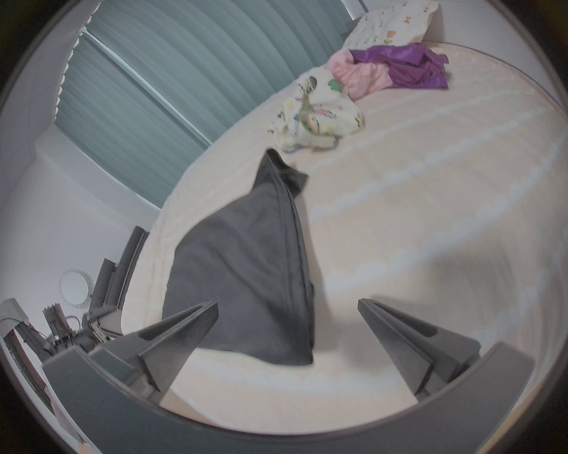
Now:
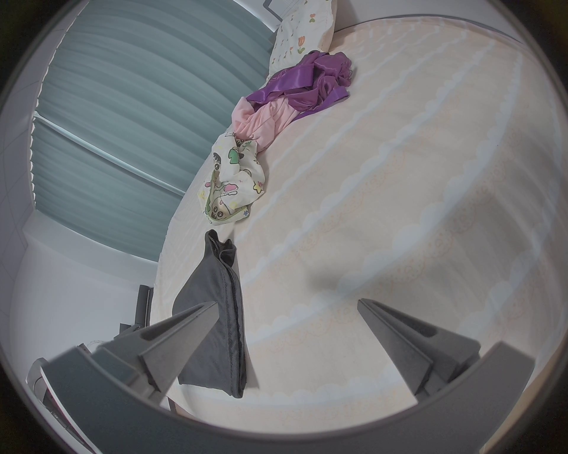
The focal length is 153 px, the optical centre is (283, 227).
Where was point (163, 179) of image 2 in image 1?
[193, 125]
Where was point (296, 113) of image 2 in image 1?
[391, 83]
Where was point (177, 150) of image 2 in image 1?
[218, 99]
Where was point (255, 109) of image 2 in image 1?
[355, 62]
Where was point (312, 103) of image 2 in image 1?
[413, 80]
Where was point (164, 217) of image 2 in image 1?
[182, 164]
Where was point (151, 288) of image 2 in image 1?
[146, 232]
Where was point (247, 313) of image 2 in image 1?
[338, 245]
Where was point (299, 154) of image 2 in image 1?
[405, 110]
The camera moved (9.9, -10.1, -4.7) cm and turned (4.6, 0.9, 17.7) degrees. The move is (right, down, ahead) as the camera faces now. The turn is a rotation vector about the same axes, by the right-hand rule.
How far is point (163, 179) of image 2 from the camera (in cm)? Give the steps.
Match in image 1: (193, 125)
Lens distortion: too large to triangulate
Depth by eye: about 134.2 cm
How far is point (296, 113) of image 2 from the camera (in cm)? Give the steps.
Match in image 1: (391, 83)
Lens distortion: too large to triangulate
Depth by eye: about 28.4 cm
